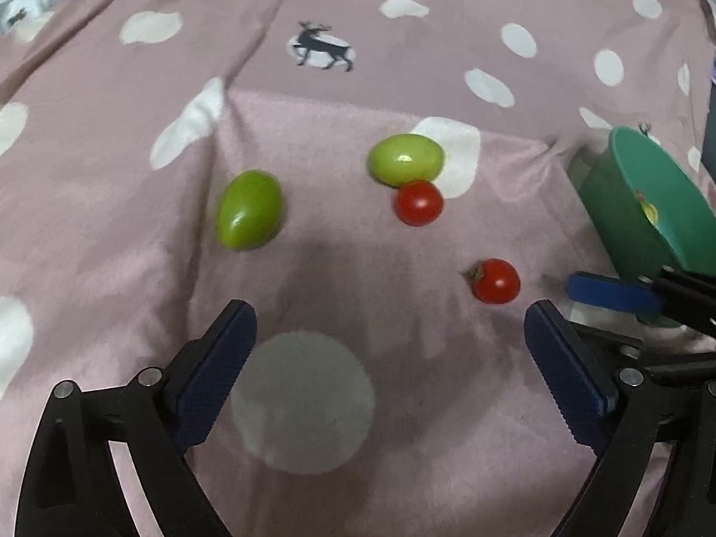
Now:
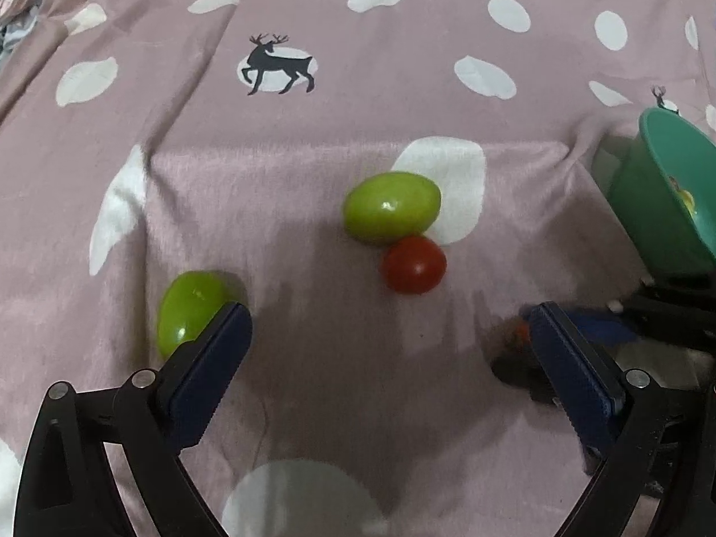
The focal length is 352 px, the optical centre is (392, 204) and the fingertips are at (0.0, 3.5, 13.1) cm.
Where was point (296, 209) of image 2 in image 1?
[334, 149]
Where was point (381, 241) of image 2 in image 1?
[395, 183]
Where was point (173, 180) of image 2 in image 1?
[242, 109]
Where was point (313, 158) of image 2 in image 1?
[354, 114]
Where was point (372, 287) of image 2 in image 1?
[385, 214]
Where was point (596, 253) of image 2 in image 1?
[562, 227]
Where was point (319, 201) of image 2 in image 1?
[353, 147]
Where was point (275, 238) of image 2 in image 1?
[315, 167]
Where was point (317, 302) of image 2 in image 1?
[342, 218]
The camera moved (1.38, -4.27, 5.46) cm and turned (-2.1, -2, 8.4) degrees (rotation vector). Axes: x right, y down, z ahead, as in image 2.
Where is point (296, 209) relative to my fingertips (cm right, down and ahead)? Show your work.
Match in image 1: (334, 149)
Lens distortion: small
Without the rotation = (334, 149) rotated by (2.1, 2, -8.4) degrees = (338, 144)
Shift in y = 144 - 209 = -65 px
Pixels from centre = 144 - 204 = -60 px
Depth = (focal length * move down - pixels from centre * move ahead) / shift = (352 * (-4.27) - (-60) * 5.46) / (-65) = (-1503.04 - (-327.6)) / (-65) = -1175.44 / (-65) = 18.1 cm
Right of the camera = (x - centre x) * depth / focal length = (296 - 392) * 18.1 / 352 = -4.9 cm
Down from the camera = (y - centre y) * depth / focal length = (209 - 204) * 18.1 / 352 = 0.3 cm
From the fingertips = (right, down, depth) - fingertips = (-4.9, 0.3, 18.1) - (0.0, 3.5, 13.1) = (-4.9, -3.2, 5.0) cm
Between the fingers? no
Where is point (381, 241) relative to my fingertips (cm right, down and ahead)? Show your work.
Match in image 1: (395, 183)
Lens distortion: small
Without the rotation = (395, 183) rotated by (2.1, 2, -8.4) degrees = (403, 169)
Shift in y = 169 - 241 = -72 px
Pixels from centre = 169 - 204 = -35 px
Depth = (focal length * move down - pixels from centre * move ahead) / shift = (352 * (-4.27) - (-35) * 5.46) / (-72) = (-1503.04 - (-191.1)) / (-72) = -1311.94 / (-72) = 18.2 cm
Right of the camera = (x - centre x) * depth / focal length = (381 - 392) * 18.2 / 352 = -0.6 cm
Down from the camera = (y - centre y) * depth / focal length = (241 - 204) * 18.2 / 352 = 1.9 cm
From the fingertips = (right, down, depth) - fingertips = (-0.6, 1.9, 18.2) - (0.0, 3.5, 13.1) = (-0.6, -1.6, 5.1) cm
Between the fingers? no
